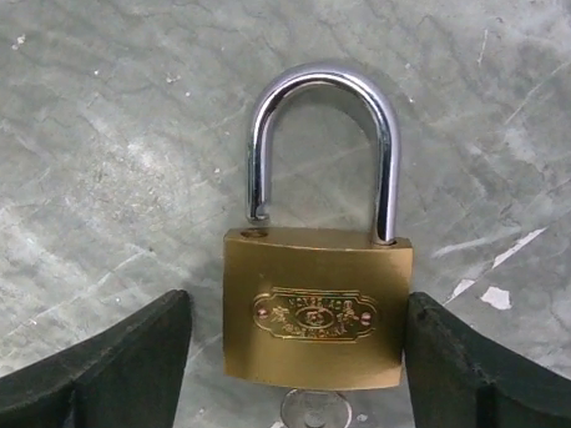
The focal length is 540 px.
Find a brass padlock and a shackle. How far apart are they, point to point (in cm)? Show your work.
Brass padlock: pixel (317, 281), depth ≈ 13.6 cm
Shackle: pixel (309, 75), depth ≈ 13.5 cm
Offset across the image ≈ 5.1 cm
Depth offset = 13.6 - 13.5 = 0.1 cm
Total distance = √(offset across the image² + depth offset²) = √(5.1² + 0.1²) = 5.1 cm
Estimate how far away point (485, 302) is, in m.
0.15
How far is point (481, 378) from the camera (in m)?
0.08
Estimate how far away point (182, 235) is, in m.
0.15
